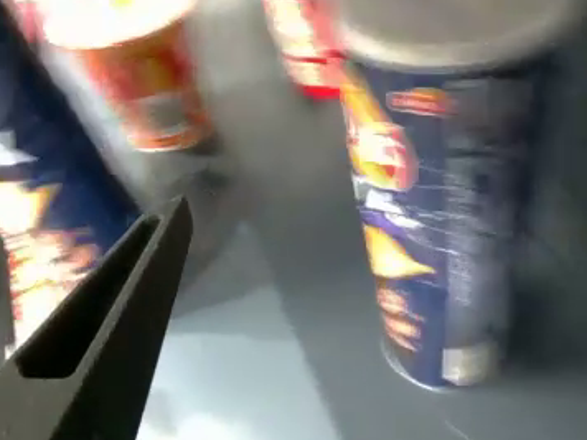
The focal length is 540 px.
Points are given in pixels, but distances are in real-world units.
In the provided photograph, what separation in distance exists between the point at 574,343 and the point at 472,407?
0.069 metres

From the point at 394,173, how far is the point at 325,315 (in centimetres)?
16.6

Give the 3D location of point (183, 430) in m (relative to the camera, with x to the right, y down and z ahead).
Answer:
(-0.058, 0.115, 0.299)

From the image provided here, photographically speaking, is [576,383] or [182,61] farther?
[182,61]

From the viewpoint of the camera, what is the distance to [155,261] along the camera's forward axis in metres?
0.105

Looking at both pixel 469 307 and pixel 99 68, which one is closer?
pixel 469 307

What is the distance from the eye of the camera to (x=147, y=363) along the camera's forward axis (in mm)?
99

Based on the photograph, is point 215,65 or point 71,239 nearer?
point 71,239

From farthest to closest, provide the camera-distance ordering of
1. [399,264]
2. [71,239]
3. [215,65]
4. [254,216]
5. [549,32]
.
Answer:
[215,65], [254,216], [71,239], [399,264], [549,32]

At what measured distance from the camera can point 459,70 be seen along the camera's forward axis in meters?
0.140

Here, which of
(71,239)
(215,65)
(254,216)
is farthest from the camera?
(215,65)

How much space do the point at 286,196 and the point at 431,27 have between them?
262 mm

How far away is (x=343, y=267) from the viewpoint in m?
0.347

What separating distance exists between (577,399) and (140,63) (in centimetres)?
36.0

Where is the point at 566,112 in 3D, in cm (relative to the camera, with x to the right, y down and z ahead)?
(14.7, -5.8, 27.4)

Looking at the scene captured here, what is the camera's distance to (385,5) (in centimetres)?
15.5

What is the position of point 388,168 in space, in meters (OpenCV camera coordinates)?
(0.032, -0.017, 0.180)

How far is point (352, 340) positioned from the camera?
1.026 feet

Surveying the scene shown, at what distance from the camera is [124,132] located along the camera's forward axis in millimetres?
476

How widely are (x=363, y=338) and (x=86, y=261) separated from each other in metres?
0.156

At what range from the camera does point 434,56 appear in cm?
14.0

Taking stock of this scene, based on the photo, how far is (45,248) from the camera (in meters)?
0.282

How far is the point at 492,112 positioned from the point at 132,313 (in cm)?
11.1
